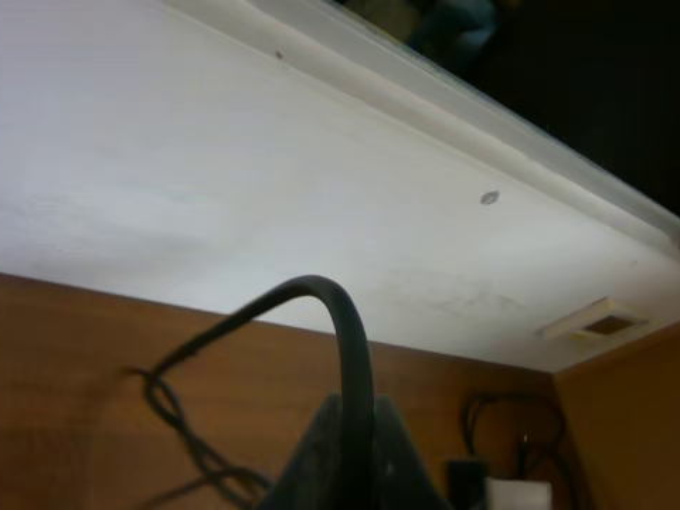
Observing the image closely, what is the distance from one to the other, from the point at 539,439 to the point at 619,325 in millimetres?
261

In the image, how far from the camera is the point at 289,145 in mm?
365

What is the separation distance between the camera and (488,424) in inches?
29.98

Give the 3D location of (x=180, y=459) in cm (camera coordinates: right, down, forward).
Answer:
(-16.5, 21.4, 48.7)

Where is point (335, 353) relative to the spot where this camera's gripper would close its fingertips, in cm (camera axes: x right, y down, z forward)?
(-1.1, 10.8, 57.0)

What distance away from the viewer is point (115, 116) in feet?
1.092

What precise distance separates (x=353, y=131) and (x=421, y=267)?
0.227 meters

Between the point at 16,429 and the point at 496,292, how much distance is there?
1.786 ft

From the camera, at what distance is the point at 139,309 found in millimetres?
546

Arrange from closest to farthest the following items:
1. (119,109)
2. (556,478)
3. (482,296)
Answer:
(119,109), (482,296), (556,478)

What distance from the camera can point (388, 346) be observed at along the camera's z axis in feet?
2.392

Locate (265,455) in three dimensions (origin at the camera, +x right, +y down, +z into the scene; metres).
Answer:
(-0.085, 0.232, 0.536)

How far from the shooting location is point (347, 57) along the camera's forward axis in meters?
0.321

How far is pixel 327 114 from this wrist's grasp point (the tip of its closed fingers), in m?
0.283

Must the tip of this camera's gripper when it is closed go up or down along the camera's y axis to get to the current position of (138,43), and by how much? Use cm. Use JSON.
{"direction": "up", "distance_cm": 16.4}

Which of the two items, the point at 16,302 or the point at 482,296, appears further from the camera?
the point at 482,296

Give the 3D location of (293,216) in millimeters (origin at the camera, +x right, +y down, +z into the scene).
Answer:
(-43, -37, 440)

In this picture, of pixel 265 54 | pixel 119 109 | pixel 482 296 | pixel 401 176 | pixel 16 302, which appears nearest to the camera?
pixel 265 54

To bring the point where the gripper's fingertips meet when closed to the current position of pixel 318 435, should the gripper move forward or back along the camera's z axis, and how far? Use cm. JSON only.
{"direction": "back", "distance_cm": 2.1}

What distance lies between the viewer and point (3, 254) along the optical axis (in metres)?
0.461

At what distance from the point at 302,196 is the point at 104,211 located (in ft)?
0.575

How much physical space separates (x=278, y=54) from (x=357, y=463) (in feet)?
0.944

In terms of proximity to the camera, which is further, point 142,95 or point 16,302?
point 16,302

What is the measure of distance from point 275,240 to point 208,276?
103 millimetres

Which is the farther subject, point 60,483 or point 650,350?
point 650,350

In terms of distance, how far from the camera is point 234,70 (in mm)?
307

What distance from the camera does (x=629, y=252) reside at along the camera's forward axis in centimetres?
54.8
